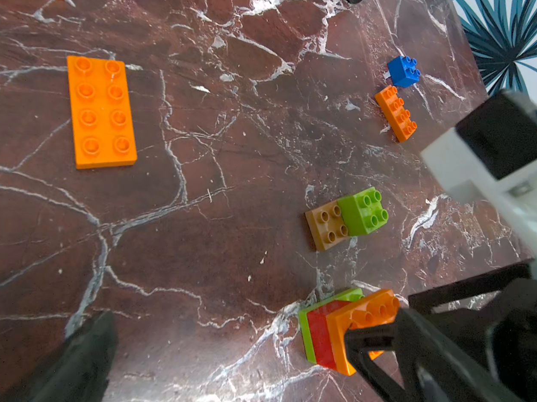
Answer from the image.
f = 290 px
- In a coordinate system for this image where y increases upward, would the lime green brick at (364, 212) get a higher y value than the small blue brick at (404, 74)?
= no
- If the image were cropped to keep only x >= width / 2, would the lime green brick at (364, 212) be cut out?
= no
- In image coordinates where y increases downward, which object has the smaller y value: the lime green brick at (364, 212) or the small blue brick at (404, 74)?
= the small blue brick
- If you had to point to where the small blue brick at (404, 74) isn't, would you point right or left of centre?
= left
